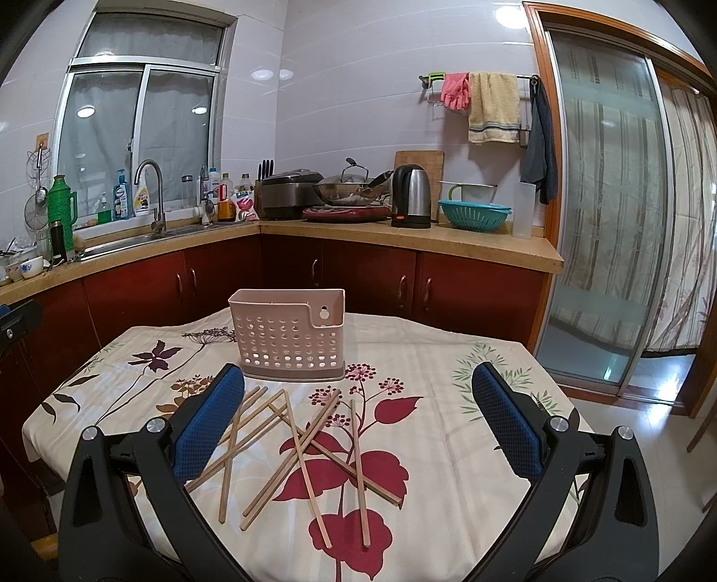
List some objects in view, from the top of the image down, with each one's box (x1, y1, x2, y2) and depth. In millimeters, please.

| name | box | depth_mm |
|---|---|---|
| yellow towel | [469, 72, 521, 144] | 895 |
| pink rubber glove | [441, 73, 470, 111] | 935 |
| wooden cutting board | [394, 150, 445, 222] | 1191 |
| metal faucet | [134, 159, 166, 235] | 1072 |
| electric kettle | [391, 164, 431, 228] | 903 |
| white cup | [512, 182, 536, 239] | 875 |
| teal plastic basket | [438, 200, 512, 232] | 936 |
| pink plastic basket | [229, 289, 345, 382] | 425 |
| wooden chopstick | [217, 387, 268, 446] | 407 |
| wooden chopstick | [240, 389, 340, 531] | 206 |
| wooden chopstick | [269, 405, 402, 509] | 256 |
| wooden chopstick | [186, 405, 286, 493] | 249 |

